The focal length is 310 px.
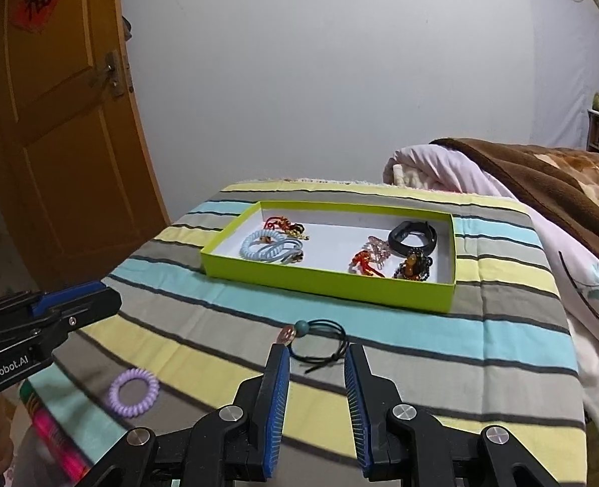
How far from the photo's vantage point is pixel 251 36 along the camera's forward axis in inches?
44.24

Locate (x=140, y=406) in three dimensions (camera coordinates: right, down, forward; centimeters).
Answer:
(-13.4, 12.9, 20.3)

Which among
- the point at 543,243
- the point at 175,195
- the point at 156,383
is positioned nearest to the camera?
the point at 156,383

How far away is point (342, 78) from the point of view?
1.250 meters

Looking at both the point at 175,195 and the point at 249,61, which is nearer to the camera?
the point at 249,61

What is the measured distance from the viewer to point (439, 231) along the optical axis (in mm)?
367

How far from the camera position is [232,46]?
1139 mm

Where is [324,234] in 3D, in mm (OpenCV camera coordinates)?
(33, -12, 410)

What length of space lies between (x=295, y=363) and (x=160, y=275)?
0.241 metres

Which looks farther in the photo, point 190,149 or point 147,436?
point 190,149

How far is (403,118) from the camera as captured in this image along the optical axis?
1.359 metres

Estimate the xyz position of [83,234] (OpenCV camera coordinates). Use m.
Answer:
(-0.994, -0.069, 1.168)

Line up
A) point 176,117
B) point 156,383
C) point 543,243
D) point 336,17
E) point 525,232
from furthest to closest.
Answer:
point 176,117
point 336,17
point 543,243
point 525,232
point 156,383

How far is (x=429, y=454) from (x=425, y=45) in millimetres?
1612

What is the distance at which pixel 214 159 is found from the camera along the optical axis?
4.576ft

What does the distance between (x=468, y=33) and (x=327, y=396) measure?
5.656 feet

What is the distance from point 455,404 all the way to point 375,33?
146.9 centimetres

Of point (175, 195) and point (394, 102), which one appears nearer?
point (394, 102)

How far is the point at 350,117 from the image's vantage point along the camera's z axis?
4.419 feet

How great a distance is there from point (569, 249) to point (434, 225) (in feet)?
0.850

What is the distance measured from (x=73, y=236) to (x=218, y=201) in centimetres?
108.6

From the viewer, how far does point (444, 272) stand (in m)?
0.306

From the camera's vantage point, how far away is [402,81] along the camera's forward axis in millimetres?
1265
